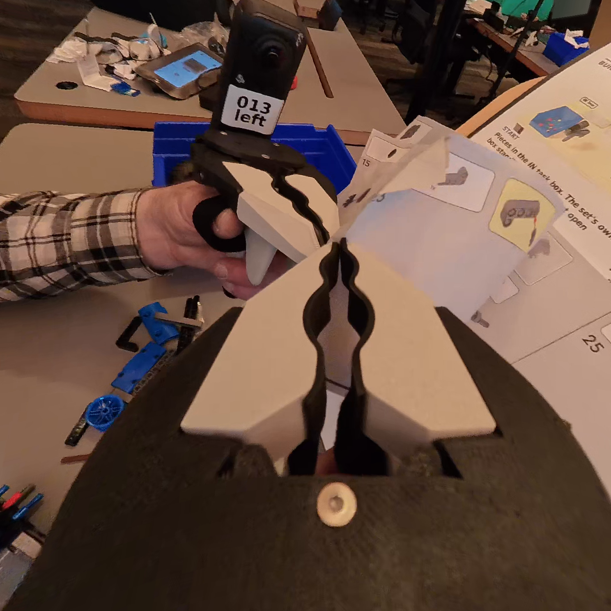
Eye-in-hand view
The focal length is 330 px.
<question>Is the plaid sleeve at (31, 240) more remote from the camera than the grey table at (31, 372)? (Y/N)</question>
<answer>N</answer>
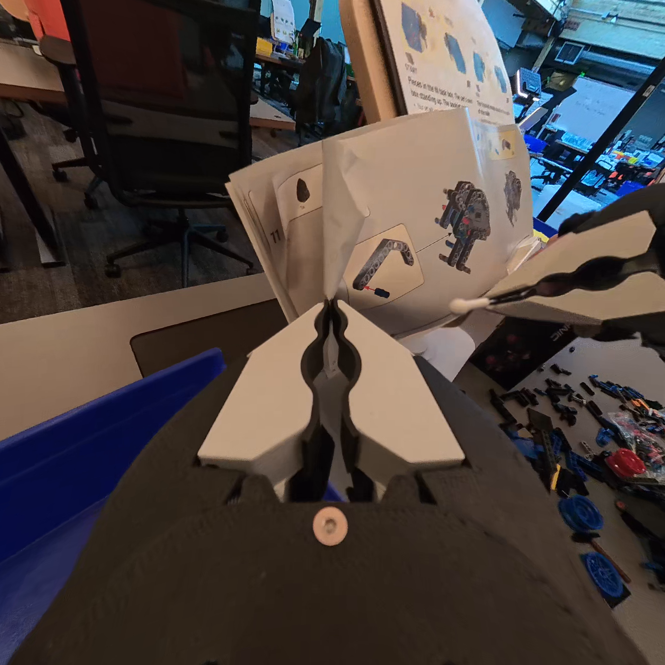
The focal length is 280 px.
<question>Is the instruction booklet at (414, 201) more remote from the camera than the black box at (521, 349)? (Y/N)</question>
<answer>N</answer>
